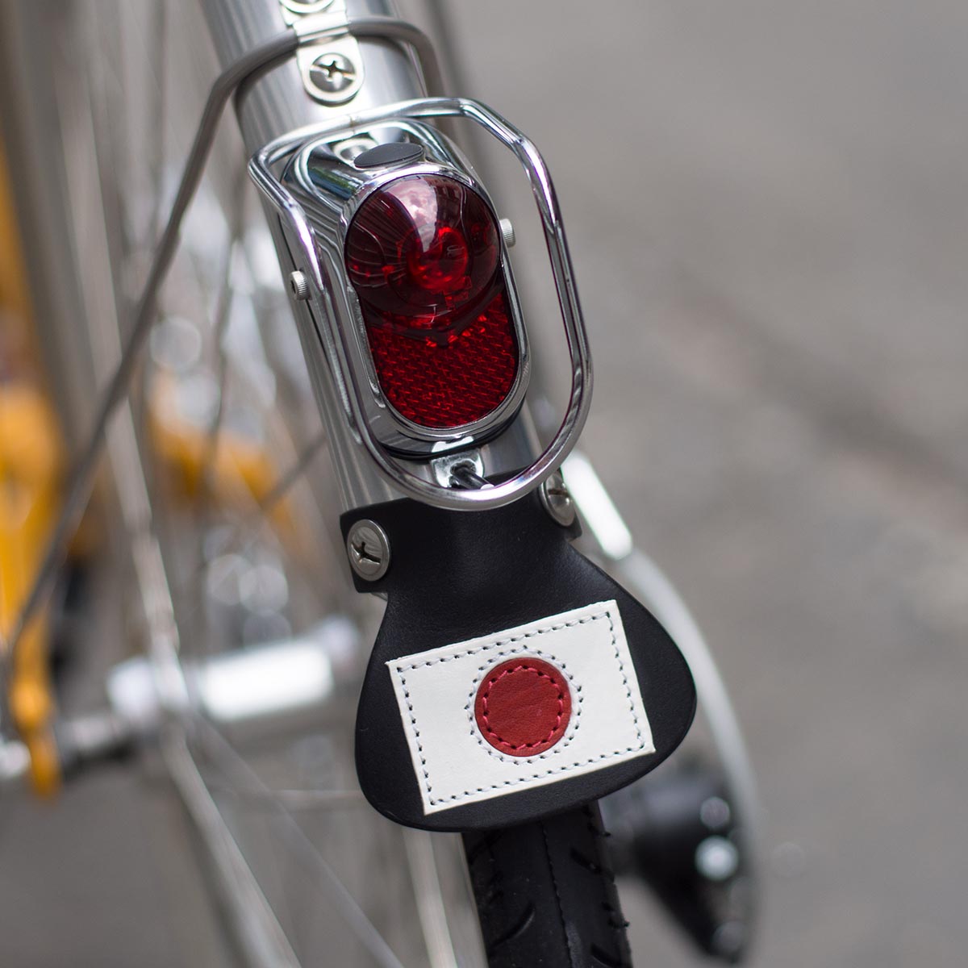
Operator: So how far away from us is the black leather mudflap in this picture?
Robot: 16.6 inches
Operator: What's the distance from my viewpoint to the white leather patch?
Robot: 16.5 inches
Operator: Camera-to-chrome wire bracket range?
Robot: 15.9 inches
